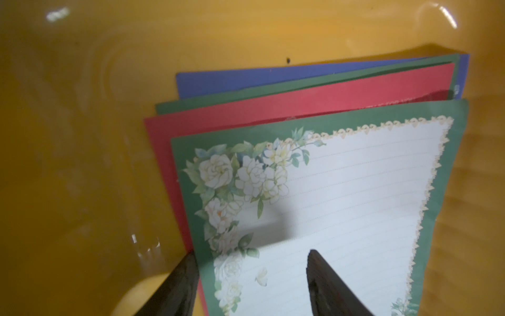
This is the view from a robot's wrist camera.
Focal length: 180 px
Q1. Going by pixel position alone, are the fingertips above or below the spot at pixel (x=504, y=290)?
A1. above

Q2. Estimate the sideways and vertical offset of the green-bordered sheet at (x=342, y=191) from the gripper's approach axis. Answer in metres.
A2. 0.055 m right and 0.021 m up

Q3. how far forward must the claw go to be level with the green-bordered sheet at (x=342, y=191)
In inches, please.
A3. approximately 1.0 in

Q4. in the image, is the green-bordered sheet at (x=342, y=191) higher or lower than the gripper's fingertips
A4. higher

